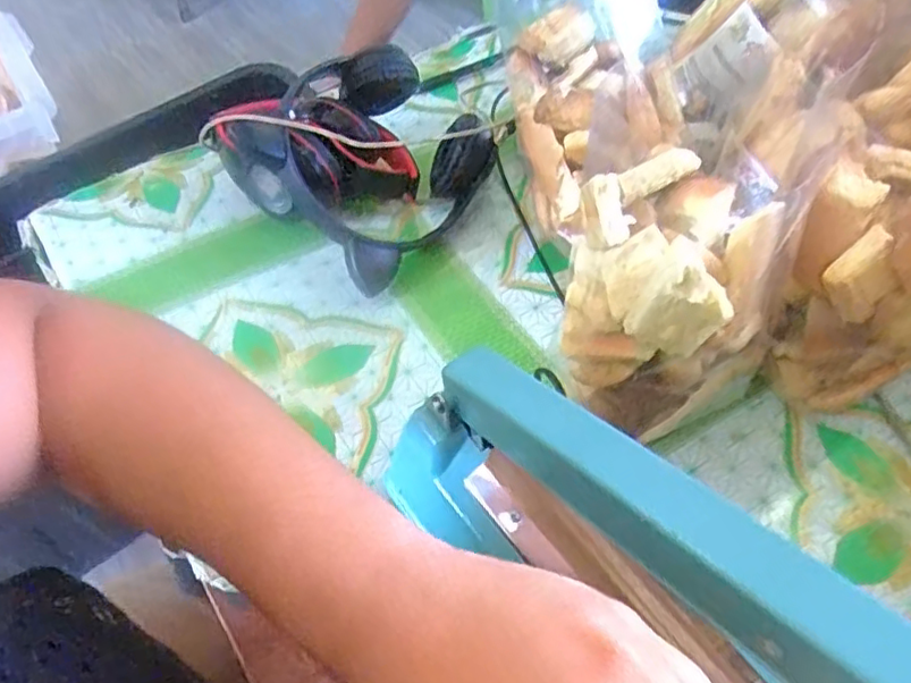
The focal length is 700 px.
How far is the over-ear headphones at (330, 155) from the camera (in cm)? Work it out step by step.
Endpoints: (209, 119), (393, 279)
Actual span ≈ 19.7 cm
Apparent span = sqrt((393 - 209)^2 + (279 - 119)^2) = 244 px
Depth = focal length * actual span / apparent span = 700 * 19.7 / 244 = 56.5 cm
